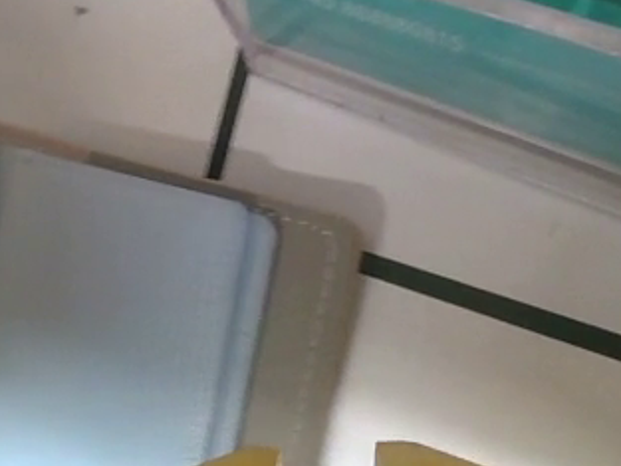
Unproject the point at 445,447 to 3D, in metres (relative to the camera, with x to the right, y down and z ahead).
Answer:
(0.022, 0.035, 0.131)

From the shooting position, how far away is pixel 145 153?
15.5 cm

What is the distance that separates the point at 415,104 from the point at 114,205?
0.062 m

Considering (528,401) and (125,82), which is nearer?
(528,401)

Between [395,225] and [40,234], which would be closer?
[395,225]

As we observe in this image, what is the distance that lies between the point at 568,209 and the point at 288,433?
0.203 ft

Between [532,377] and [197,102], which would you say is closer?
[532,377]

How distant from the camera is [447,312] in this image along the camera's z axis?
0.131 meters

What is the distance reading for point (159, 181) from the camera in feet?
0.506

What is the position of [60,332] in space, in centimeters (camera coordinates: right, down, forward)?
(-4.9, 1.9, 15.5)

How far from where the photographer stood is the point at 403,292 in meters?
0.134

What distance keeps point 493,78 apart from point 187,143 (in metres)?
0.065

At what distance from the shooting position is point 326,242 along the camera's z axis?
0.458 ft

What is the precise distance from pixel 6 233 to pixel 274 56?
0.068 metres

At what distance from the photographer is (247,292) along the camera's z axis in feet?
0.464

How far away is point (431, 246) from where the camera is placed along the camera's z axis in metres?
0.132

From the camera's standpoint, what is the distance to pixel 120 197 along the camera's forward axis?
15.2 cm

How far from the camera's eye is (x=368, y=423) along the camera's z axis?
0.448 feet

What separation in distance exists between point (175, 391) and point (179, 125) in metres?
0.050

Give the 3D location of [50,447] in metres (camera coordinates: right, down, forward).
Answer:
(-0.050, 0.041, 0.153)

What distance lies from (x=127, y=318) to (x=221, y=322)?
0.065ft
